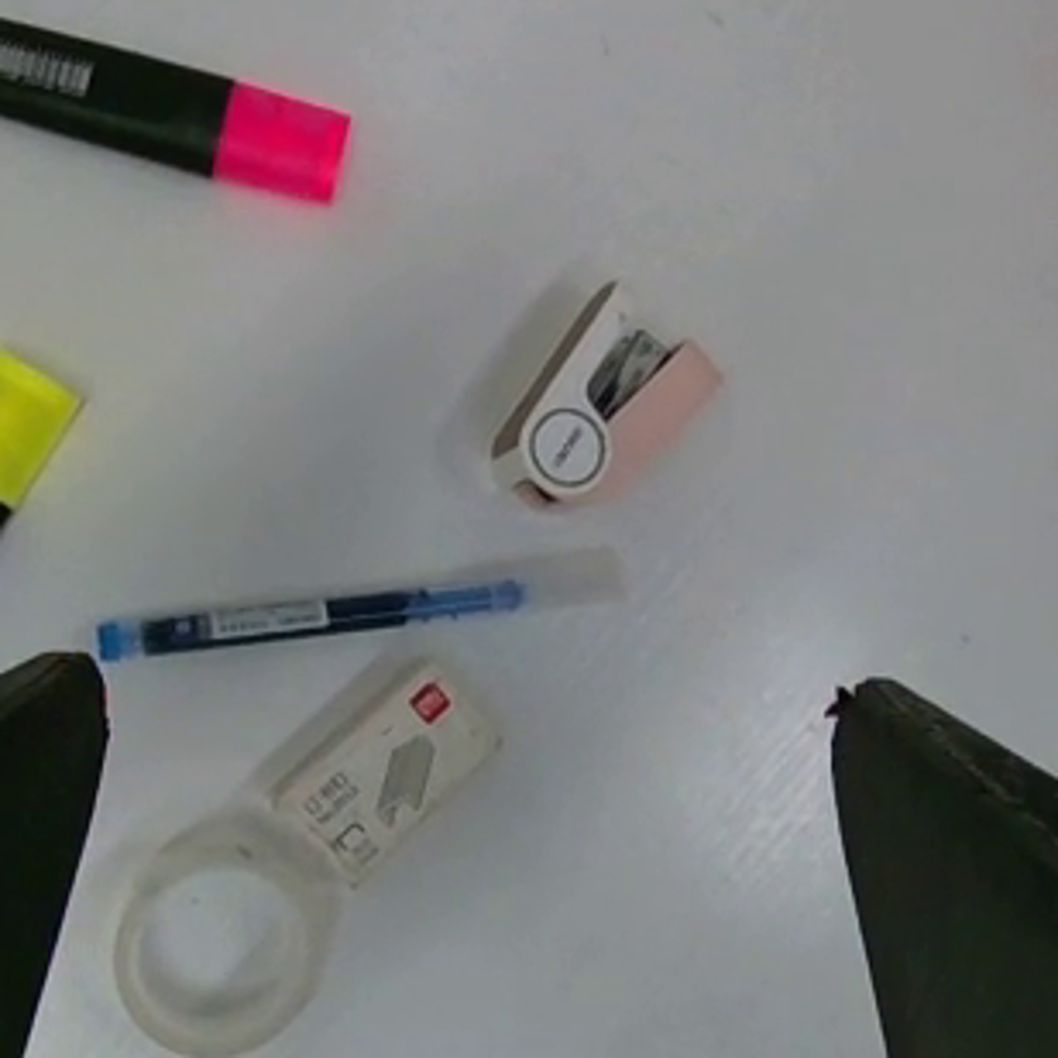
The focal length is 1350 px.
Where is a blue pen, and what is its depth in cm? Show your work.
Pixel: (365, 613)
Edge pixels: (96, 643), (529, 593)
Apparent span = √((529 − 96)² + (643 − 593)²) = 436 px
Physical span ≈ 11.4 cm
Depth = focal length × physical span / apparent span = 1350 × 11.4 / 436 = 35.3 cm
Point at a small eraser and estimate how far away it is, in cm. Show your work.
Pixel: (358, 795)
Edge pixels: (313, 840), (463, 694)
Apparent span = √((463 − 313)² + (840 − 694)²) = 209 px
Physical span ≈ 5.3 cm
Depth = focal length × physical span / apparent span = 1350 × 5.3 / 209 = 34.2 cm
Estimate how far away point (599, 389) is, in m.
0.366
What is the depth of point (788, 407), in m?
0.406
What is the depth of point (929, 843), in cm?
11.6
